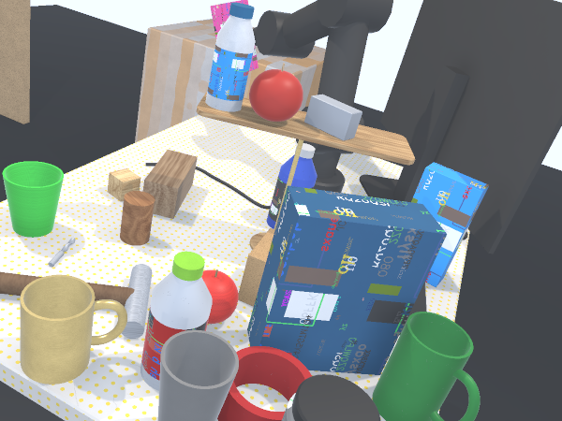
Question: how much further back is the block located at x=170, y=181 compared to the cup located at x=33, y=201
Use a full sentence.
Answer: Along the optical axis, the block located at x=170, y=181 is offset behind the cup located at x=33, y=201 by 154 millimeters.

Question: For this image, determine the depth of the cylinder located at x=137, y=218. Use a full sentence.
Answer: Measured from the camera, the cylinder located at x=137, y=218 is 727 millimeters away.

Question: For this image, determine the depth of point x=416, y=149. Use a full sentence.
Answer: From where the picture was taken, point x=416, y=149 is about 1039 millimeters away.

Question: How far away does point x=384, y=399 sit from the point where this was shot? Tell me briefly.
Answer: The range from the camera to point x=384, y=399 is 585 millimeters.

